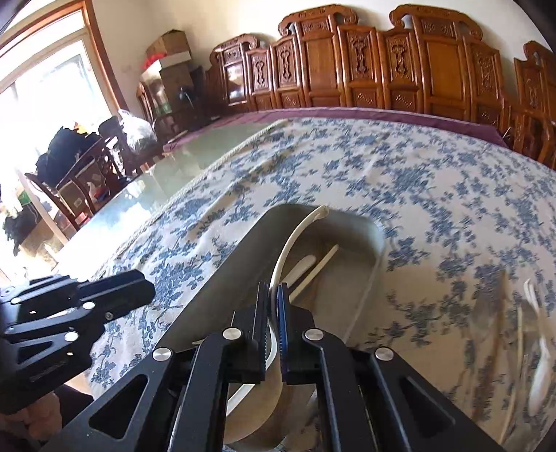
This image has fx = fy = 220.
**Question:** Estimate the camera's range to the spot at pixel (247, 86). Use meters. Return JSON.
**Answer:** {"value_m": 1.43}

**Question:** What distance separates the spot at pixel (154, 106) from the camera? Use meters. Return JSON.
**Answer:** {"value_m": 1.49}

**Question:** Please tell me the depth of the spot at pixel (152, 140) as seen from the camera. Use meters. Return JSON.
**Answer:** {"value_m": 1.49}

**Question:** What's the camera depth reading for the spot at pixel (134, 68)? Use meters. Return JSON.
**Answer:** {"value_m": 1.40}

